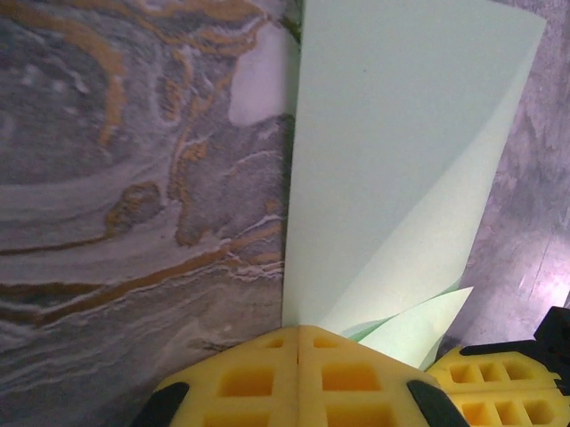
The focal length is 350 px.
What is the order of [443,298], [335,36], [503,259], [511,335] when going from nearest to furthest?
[335,36]
[443,298]
[503,259]
[511,335]

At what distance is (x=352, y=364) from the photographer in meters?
0.070

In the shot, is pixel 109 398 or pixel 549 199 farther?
pixel 549 199

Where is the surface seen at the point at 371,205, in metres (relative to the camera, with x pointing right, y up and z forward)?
(0.023, 0.002, 0.097)

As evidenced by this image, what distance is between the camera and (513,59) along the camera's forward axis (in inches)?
5.20

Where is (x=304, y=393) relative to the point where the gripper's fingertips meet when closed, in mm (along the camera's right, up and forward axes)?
(1, 4, -33)

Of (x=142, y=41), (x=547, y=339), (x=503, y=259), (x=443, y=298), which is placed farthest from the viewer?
(x=503, y=259)

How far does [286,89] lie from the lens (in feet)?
0.222

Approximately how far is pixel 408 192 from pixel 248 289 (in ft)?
0.196

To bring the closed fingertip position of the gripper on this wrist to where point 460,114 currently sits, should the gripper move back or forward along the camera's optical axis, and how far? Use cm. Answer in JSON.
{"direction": "forward", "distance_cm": 2.2}

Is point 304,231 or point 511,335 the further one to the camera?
point 511,335

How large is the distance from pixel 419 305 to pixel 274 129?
0.353 ft

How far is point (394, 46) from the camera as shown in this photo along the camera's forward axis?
81 mm

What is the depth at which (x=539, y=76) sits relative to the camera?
0.522 feet

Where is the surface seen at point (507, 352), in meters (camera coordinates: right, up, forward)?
(0.106, -0.067, 0.168)

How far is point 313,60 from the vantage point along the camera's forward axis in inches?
2.73

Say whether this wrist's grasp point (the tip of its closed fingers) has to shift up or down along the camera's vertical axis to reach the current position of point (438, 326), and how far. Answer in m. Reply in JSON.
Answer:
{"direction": "down", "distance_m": 0.018}

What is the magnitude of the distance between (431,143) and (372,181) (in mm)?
30

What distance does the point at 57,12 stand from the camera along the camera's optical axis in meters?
0.042

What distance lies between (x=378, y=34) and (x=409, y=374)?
0.071 metres

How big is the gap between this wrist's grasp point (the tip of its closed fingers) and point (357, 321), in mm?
29

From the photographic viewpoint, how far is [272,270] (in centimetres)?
8.0

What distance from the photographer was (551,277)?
1.202 ft

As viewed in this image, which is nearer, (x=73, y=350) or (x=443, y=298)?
(x=73, y=350)

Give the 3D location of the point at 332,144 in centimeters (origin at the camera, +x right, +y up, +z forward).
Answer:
(1.0, 1.6, 7.9)

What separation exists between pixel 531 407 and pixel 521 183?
0.365 ft

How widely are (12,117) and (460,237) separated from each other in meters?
0.157
